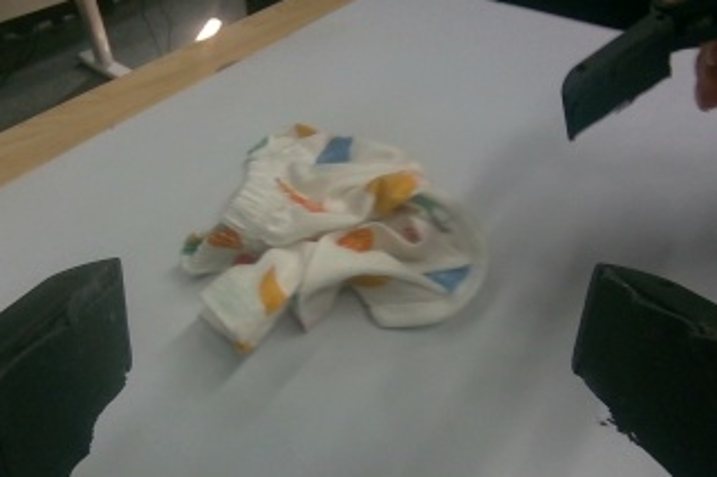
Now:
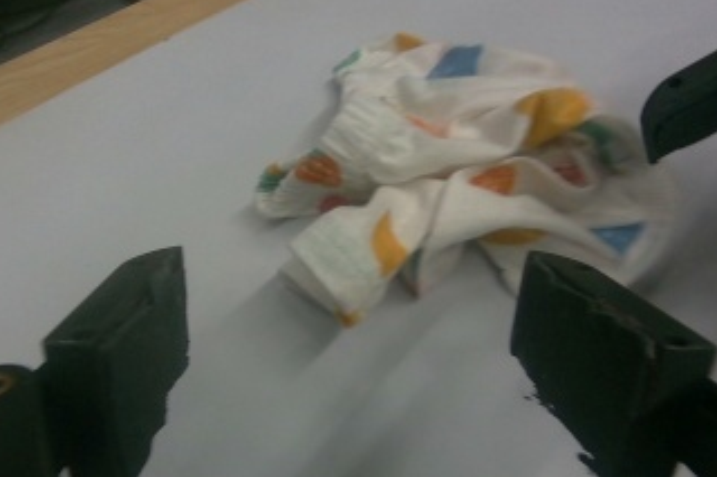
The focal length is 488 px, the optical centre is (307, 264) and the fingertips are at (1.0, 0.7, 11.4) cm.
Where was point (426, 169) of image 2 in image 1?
[303, 234]
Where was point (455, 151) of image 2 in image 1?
[323, 220]
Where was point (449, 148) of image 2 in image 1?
[318, 219]
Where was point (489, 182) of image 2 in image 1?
[353, 241]
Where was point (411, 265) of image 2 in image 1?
[294, 306]
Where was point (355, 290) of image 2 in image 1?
[246, 325]
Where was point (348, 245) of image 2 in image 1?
[240, 292]
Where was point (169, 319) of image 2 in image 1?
[97, 339]
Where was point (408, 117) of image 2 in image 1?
[292, 195]
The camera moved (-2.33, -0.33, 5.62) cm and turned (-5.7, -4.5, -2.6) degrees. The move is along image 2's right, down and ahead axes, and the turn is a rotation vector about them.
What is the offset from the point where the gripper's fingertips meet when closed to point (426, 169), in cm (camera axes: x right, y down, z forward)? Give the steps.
Same point in image 1: (303, 234)
Lens distortion: small
With the camera's turn undone = (303, 234) rotated by (5.7, 4.5, 2.6) degrees = (344, 185)
Parallax in x = 344 - 426 = -82 px
Pixels from centre = 344 - 307 = 37 px
Depth = (focal length * move right - pixels from centre * move ahead) / parallax = (488 * (-2.33) - 37 * 5.62) / (-82) = (-1137.04 - 207.94) / (-82) = -1344.98 / (-82) = 16.4 cm
Right of the camera = (x - centre x) * depth / focal length = (426 - 307) * 16.4 / 488 = 4.0 cm
Down from the camera = (y - centre y) * depth / focal length = (169 - 264) * 16.4 / 488 = -3.2 cm
From the fingertips = (right, down, depth) - fingertips = (4.0, -3.2, 16.4) - (1.0, 0.7, 11.4) = (3.0, -3.9, 5.0) cm
Between the fingers? no
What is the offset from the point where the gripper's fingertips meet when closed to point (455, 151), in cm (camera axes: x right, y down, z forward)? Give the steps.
Same point in image 1: (323, 220)
Lens distortion: small
With the camera's turn undone = (323, 220) rotated by (5.7, 4.5, 2.6) degrees = (365, 172)
Parallax in x = 365 - 455 = -90 px
Pixels from centre = 365 - 307 = 58 px
Depth = (focal length * move right - pixels from centre * move ahead) / parallax = (488 * (-2.33) - 58 * 5.62) / (-90) = (-1137.04 - 325.96) / (-90) = -1463 / (-90) = 16.3 cm
Right of the camera = (x - centre x) * depth / focal length = (455 - 307) * 16.3 / 488 = 4.9 cm
Down from the camera = (y - centre y) * depth / focal length = (151 - 264) * 16.3 / 488 = -3.8 cm
From the fingertips = (right, down, depth) - fingertips = (4.9, -3.8, 16.3) - (1.0, 0.7, 11.4) = (3.9, -4.5, 4.9) cm
Between the fingers? no
